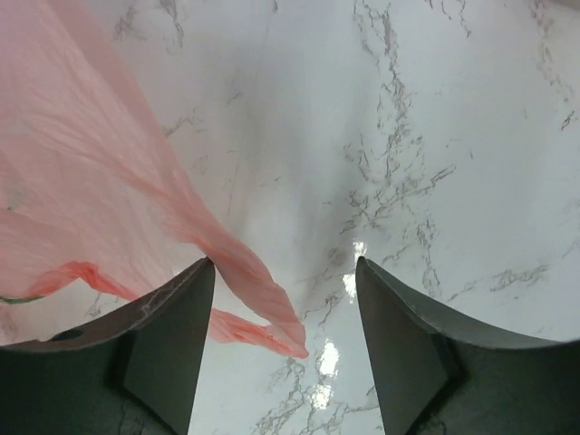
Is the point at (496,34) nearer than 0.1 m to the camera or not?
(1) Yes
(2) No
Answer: 2
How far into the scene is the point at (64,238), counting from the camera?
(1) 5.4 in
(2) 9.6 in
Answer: 2
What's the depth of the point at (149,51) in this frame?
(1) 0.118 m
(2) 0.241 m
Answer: 2
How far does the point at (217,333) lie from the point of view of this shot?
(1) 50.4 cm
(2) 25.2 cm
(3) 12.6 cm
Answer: 2
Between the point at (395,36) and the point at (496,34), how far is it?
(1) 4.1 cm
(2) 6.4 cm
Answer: 2
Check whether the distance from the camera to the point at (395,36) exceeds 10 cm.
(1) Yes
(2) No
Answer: 1
